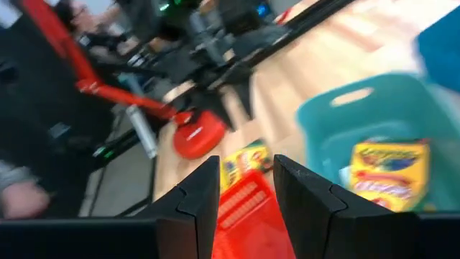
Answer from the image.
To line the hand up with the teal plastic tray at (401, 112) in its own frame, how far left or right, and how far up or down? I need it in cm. right 21.0 centimetres, down 3.0 centimetres
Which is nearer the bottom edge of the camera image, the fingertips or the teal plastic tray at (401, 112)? the fingertips
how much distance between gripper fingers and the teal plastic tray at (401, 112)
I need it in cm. 28.6 centimetres
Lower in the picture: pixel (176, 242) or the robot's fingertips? pixel (176, 242)
